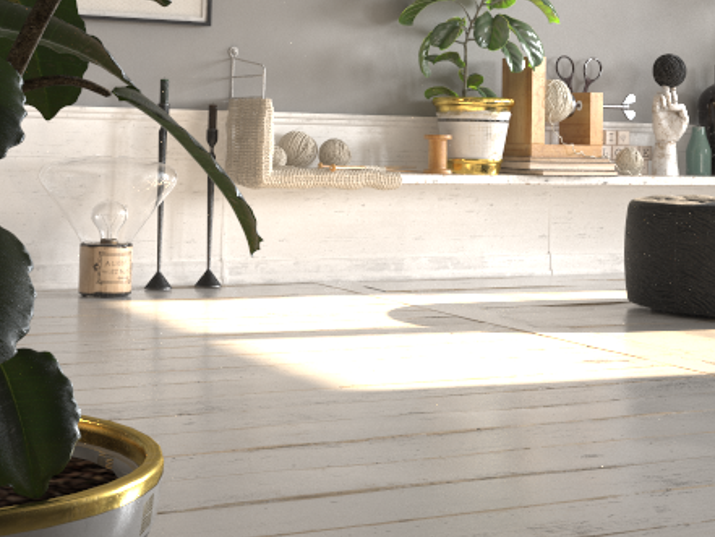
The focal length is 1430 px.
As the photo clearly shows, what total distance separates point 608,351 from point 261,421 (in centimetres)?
125

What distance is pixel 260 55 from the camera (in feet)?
16.4

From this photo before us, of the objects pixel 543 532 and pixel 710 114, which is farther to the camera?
pixel 710 114

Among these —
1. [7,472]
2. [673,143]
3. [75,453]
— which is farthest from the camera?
[673,143]

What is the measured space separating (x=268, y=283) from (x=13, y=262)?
13.9ft

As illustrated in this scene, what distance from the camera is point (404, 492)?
216 centimetres

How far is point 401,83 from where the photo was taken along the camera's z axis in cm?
528

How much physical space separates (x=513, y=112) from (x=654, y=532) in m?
3.49

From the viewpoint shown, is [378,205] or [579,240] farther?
[579,240]

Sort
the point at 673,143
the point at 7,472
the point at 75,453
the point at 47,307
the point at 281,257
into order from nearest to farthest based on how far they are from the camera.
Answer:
the point at 7,472 → the point at 75,453 → the point at 47,307 → the point at 281,257 → the point at 673,143

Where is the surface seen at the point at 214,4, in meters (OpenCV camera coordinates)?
(-0.50, -0.91, 4.91)

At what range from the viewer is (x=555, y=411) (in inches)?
111

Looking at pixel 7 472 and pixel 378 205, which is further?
pixel 378 205

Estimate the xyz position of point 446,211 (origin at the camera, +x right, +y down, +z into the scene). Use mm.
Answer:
(334, -215, 5415)

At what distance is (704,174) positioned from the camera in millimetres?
5727

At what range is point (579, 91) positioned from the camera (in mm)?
5656

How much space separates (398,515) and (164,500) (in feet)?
1.07

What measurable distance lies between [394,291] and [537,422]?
2202 millimetres

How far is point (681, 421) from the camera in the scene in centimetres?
276

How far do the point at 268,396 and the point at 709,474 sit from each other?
926mm

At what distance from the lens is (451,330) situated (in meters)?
3.95

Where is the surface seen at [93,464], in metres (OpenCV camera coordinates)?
(-0.20, 0.14, 1.10)

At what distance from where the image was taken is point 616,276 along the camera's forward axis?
560 cm
